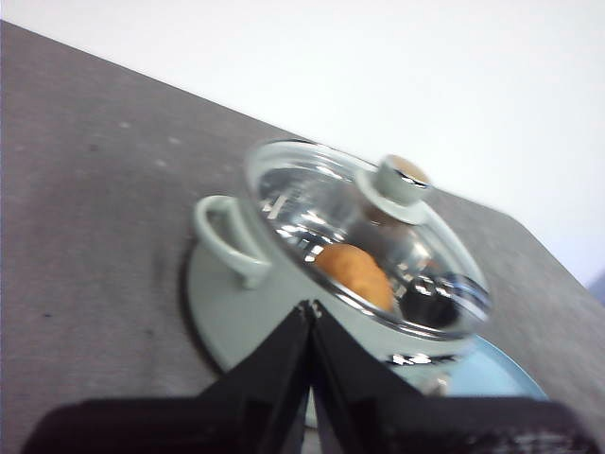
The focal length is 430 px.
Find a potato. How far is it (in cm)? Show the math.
Location: (355, 275)
Opposite edges: (323, 250), (392, 292)
Span in the image = √((392 − 323)² + (292 − 250)²) = 81 px
Actual span ≈ 7.0 cm
Depth = focal length × actual span / span in the image = 430 × 7.0 / 81 = 37.2 cm
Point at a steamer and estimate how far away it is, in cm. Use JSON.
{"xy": [245, 312], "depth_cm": 29.6}
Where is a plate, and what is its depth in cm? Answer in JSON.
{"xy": [501, 374], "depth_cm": 52.4}
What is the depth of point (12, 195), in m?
0.381
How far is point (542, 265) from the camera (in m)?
0.960
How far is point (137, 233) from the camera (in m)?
0.421
